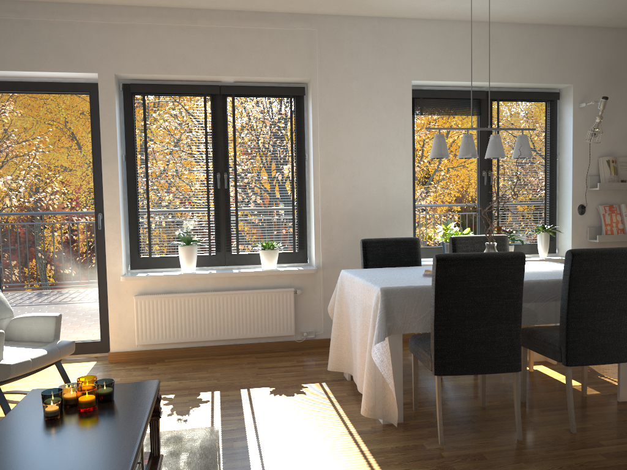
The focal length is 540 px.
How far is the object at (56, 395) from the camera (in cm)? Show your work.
Endpoints: (60, 387), (60, 411)
Physical size ≈ 9.2 cm
Apparent size = 411 − 387 = 24 px
Depth = focal length × physical size ÷ apparent size = 540 × 9.2 ÷ 24 = 207.0 cm
